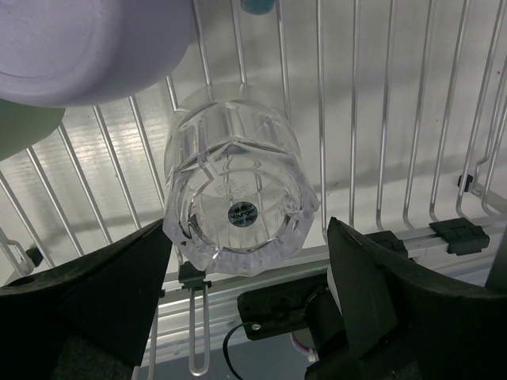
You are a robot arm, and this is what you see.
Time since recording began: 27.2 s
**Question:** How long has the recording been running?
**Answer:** 27.2 seconds

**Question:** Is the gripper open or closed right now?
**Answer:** The gripper is open, with a wide gap between its two dark fingers.

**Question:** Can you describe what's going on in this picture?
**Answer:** A camera looks down at a wire rack holding a clear, faceted glass or plastic vessel. A pale lavender rounded item and a light green one sit at the upper left, and part of a small teal object shows at the top. Two dark gripper fingers reach in from the bottom.

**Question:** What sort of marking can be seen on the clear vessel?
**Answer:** There is a small dark round sticker or mark with lighter print on it.

